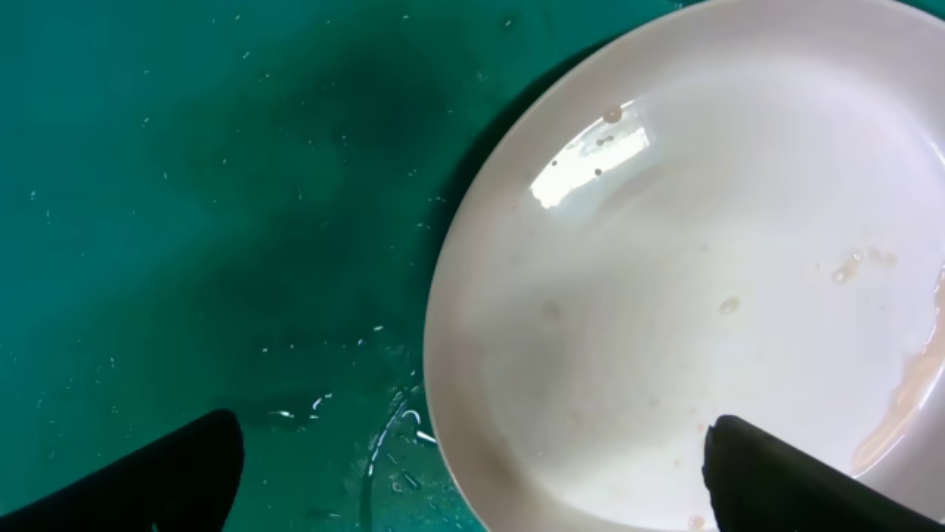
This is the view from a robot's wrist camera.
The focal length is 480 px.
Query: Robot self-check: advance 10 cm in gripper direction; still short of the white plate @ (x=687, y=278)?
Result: No.
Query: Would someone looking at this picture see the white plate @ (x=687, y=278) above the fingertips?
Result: Yes.
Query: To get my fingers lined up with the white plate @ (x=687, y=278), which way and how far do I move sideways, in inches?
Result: 2.7 in right, more or less.
